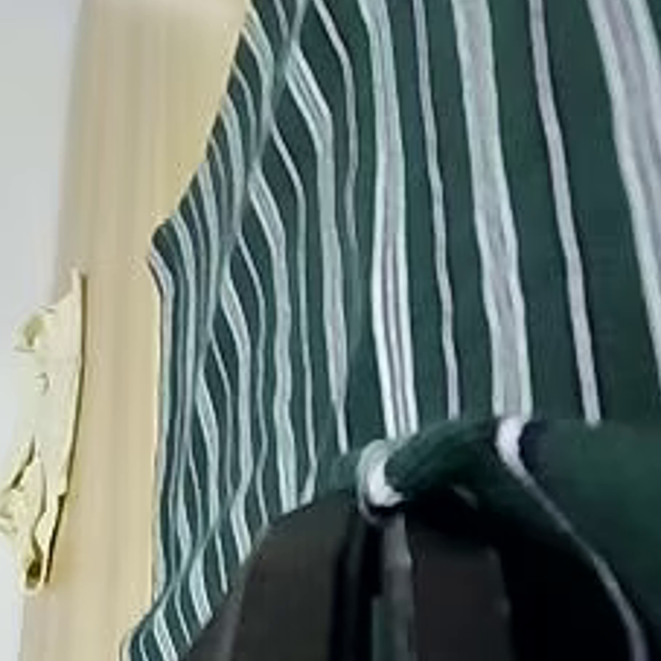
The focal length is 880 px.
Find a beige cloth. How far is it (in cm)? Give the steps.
Location: (42, 467)
Opposite edges: (19, 562), (59, 300)
Apparent span = √((59 - 19)² + (562 - 300)²) = 265 px
True span ≈ 20.6 cm
Depth = focal length · true span / apparent span = 880 · 20.6 / 265 = 68.4 cm
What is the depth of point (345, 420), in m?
0.170
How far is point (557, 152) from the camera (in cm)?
11.7
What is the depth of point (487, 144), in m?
0.132
